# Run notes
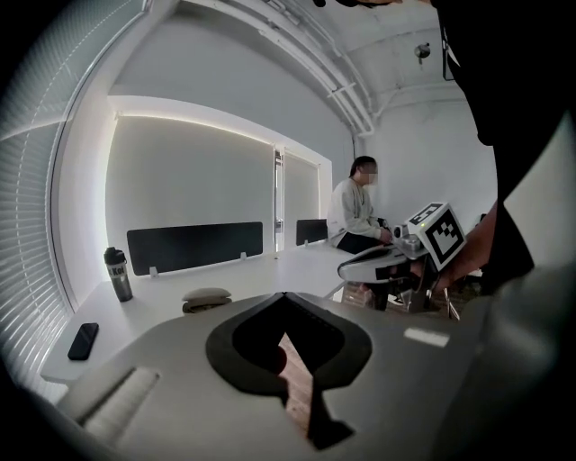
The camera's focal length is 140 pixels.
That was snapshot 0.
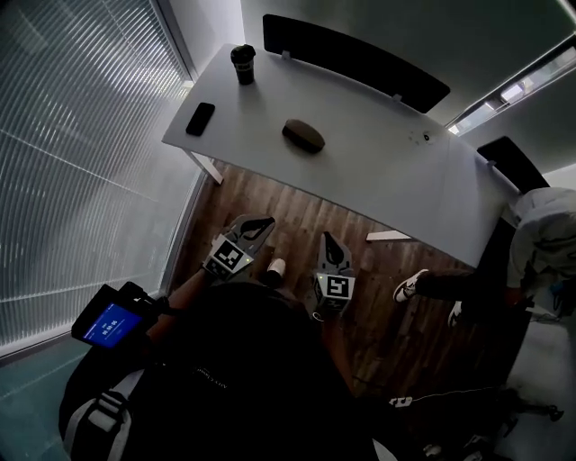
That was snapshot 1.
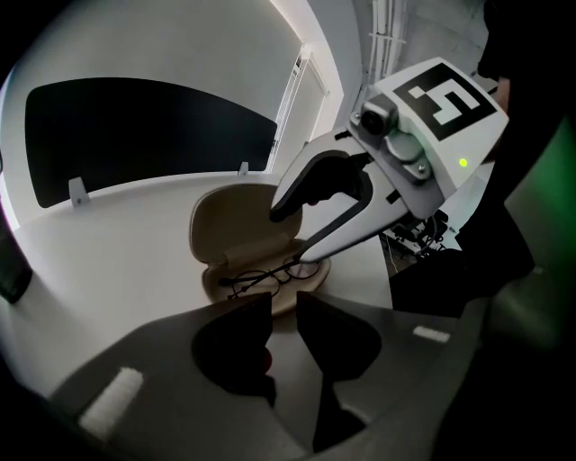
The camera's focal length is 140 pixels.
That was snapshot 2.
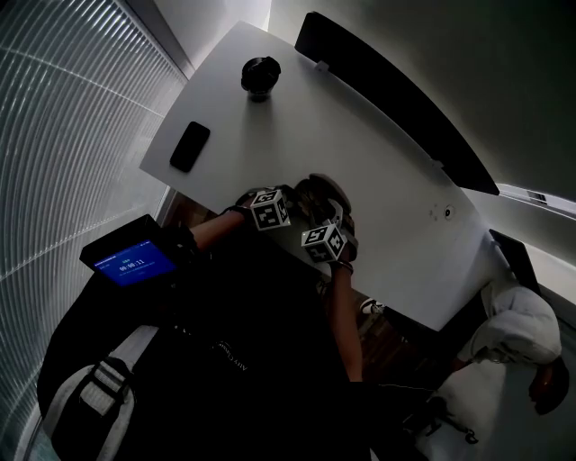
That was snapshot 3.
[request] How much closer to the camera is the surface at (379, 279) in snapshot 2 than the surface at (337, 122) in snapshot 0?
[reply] 1.8 meters
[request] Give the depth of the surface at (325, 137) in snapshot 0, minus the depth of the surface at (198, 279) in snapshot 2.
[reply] 1.6 meters
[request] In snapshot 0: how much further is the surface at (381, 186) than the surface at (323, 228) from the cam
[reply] 1.2 meters
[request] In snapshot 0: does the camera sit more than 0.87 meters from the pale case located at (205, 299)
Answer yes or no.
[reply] No
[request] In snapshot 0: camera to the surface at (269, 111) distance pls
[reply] 1.0 meters
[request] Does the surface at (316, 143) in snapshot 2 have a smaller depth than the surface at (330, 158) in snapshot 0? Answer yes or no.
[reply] Yes
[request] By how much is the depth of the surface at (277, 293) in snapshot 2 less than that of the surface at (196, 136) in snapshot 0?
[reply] 0.6 meters
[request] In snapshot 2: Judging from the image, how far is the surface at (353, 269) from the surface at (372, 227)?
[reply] 0.2 meters
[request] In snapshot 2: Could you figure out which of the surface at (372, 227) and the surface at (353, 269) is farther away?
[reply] The surface at (353, 269)
